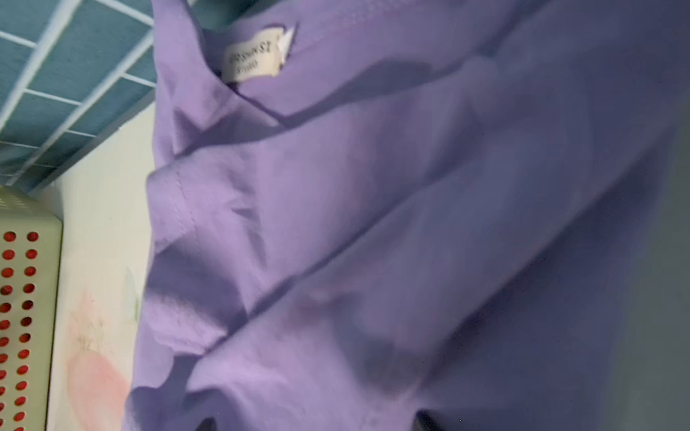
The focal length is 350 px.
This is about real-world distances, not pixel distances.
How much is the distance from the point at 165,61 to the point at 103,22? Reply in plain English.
The real-world distance between the point at 165,61 and the point at 103,22 is approximately 6.6 centimeters.
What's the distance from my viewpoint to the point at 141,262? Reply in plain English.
From the lens, the point at 141,262 is about 20.3 centimeters away.
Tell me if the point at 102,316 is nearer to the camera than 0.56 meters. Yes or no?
Yes
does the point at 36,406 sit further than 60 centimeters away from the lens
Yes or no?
No
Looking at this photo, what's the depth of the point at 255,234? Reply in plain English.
The point at 255,234 appears at a camera distance of 13.1 centimeters.
